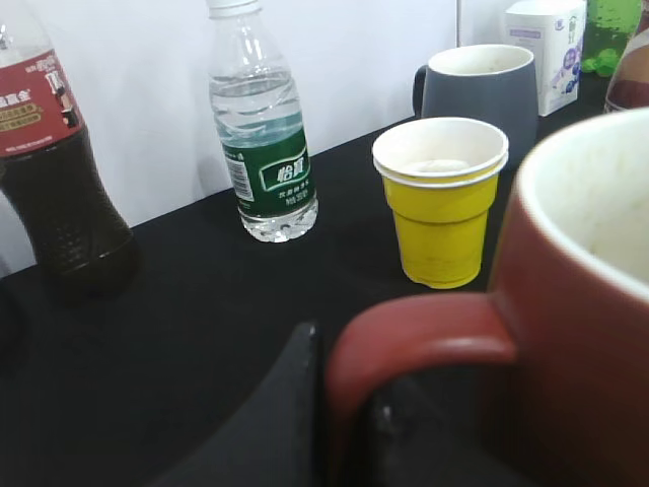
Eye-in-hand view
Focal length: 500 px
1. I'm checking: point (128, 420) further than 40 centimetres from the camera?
no
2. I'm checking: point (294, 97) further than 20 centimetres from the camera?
yes
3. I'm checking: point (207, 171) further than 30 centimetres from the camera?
yes
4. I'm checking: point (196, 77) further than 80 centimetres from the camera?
no
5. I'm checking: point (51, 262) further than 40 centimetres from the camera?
no
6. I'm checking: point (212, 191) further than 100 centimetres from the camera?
no
